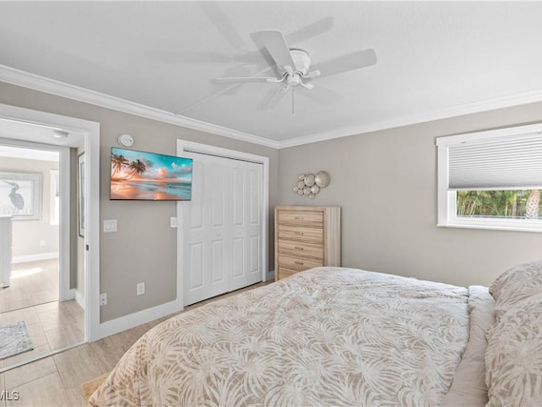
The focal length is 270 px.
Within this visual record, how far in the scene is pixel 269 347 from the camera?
112 centimetres

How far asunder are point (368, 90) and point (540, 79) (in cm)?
136

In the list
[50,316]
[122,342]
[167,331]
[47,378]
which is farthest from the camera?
[50,316]

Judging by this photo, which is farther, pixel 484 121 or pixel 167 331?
pixel 484 121

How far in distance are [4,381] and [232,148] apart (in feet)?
10.6

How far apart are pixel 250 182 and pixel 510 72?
10.0 ft

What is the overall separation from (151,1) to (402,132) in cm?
293

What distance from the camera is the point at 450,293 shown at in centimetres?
187

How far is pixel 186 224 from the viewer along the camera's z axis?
328 cm

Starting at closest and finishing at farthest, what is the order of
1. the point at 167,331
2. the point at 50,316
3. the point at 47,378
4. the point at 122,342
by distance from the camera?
the point at 167,331, the point at 47,378, the point at 122,342, the point at 50,316

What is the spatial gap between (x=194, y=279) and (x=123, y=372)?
2.25 metres

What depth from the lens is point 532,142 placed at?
260 cm

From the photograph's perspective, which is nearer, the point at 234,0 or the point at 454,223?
the point at 234,0

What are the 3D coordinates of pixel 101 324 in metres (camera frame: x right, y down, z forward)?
(-1.66, 1.18, 2.52)

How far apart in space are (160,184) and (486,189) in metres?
3.44

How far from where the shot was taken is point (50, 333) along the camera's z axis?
2594 mm

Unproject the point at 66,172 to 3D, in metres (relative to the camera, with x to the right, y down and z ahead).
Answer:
(-2.77, -0.43, 3.46)

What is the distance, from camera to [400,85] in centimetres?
238

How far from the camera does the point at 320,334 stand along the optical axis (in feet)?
4.10

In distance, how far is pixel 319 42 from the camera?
5.60ft

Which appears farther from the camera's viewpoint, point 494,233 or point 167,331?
point 494,233

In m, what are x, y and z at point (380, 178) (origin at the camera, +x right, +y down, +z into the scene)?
(1.38, -0.31, 3.45)

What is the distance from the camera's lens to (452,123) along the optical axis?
297 centimetres
